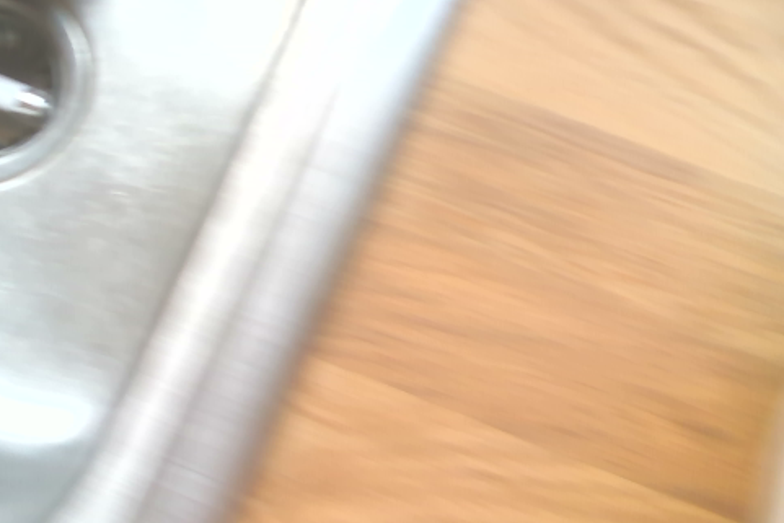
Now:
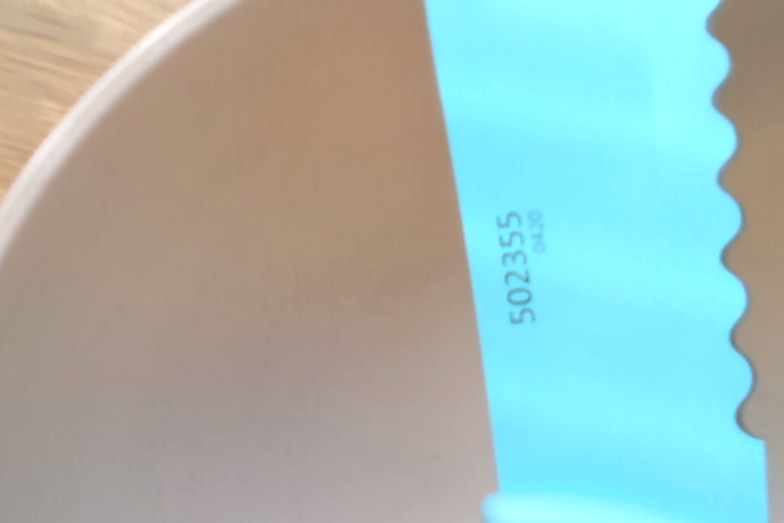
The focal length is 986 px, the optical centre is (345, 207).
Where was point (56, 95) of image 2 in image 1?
[674, 220]
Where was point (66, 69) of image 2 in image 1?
[682, 201]
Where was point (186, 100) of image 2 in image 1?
out of view
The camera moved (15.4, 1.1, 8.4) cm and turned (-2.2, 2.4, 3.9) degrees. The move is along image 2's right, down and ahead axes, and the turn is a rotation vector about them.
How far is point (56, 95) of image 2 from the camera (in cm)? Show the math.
In image 1: (674, 220)
Lens distortion: small
Corrected for the turn = (674, 220) rotated by (2.2, -2.4, -3.9) degrees = (628, 161)
Shift in x = 628 - 56 = 572 px
Pixels from centre = 628 - 345 = 283 px
Depth = (focal length · move right - pixels from centre · move ahead) / shift = (986 · 15.4 - 283 · 8.4) / 572 = (15184.4 - 2377.2) / 572 = 12807.2 / 572 = 22.4 cm
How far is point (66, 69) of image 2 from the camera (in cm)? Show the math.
In image 1: (682, 201)
Lens distortion: small
Corrected for the turn = (682, 201) rotated by (2.2, -2.4, -3.9) degrees = (635, 142)
Shift in x = 635 - 66 = 569 px
Pixels from centre = 635 - 345 = 290 px
Depth = (focal length · move right - pixels from centre · move ahead) / shift = (986 · 15.4 - 290 · 8.4) / 569 = (15184.4 - 2436) / 569 = 12748.4 / 569 = 22.4 cm
